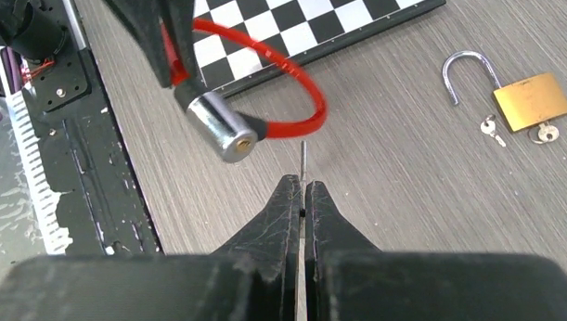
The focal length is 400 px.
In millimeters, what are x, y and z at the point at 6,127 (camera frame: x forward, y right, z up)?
(551, -365, 44)

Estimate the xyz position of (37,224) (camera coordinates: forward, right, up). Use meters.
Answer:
(0.508, -0.296, -0.076)

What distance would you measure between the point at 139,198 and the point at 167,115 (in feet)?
0.35

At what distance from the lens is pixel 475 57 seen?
1.450 feet

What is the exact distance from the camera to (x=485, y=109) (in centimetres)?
43.0

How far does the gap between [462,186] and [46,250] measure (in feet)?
1.59

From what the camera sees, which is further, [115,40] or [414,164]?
[115,40]

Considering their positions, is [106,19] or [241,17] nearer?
[241,17]

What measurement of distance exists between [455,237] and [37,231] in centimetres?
48.3

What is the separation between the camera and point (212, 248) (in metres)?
0.46

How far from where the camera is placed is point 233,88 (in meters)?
0.48

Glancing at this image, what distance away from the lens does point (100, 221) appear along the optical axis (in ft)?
1.62

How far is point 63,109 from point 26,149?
6.9cm

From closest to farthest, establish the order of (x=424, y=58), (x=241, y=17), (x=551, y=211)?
1. (x=551, y=211)
2. (x=424, y=58)
3. (x=241, y=17)

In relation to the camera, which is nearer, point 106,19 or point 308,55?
point 308,55

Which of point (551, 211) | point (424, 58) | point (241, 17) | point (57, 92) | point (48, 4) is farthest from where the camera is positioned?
point (48, 4)

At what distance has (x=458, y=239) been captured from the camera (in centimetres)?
40.7

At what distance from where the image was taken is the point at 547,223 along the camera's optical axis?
0.39m

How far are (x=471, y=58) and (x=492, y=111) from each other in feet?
0.22

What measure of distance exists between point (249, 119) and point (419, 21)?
31.7cm

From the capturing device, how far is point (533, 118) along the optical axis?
0.40 m

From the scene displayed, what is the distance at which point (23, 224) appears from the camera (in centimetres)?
51.2

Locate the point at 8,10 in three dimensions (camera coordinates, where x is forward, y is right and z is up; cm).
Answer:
(46.4, -30.9, 17.0)
